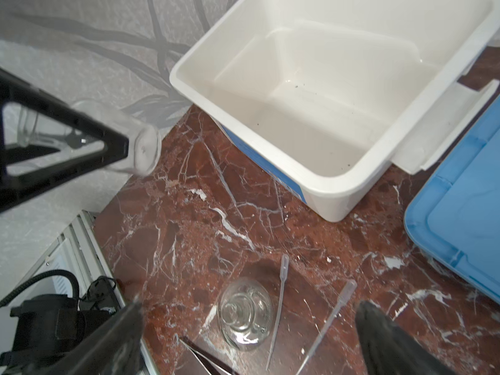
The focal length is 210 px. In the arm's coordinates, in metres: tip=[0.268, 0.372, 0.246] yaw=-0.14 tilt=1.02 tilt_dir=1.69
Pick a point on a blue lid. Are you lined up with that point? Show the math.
Blue lid: at (480, 214)
Going straight down, the gripper lands at: (311, 311)
Gap right in the image ≈ 0.215 m
Gap up in the image ≈ 0.096 m
Image right, in the arm's axes = (cos(yaw), sin(yaw)) = (cos(-0.14), sin(-0.14)) = (0.990, -0.140)
Image up, in the arm's axes = (-sin(yaw), cos(yaw)) = (0.140, 0.990)
Move = gap right * image right + gap up * image up = 0.215 * (0.990, -0.140) + 0.096 * (0.140, 0.990) = (0.226, 0.065) m
Target = tip + move = (0.268, 0.372) + (0.226, 0.065) = (0.494, 0.437) m
Length of the move = sqrt(0.226^2 + 0.065^2) = 0.235 m
Lined up (within 0.02 m)? 0.235 >= 0.02, so no
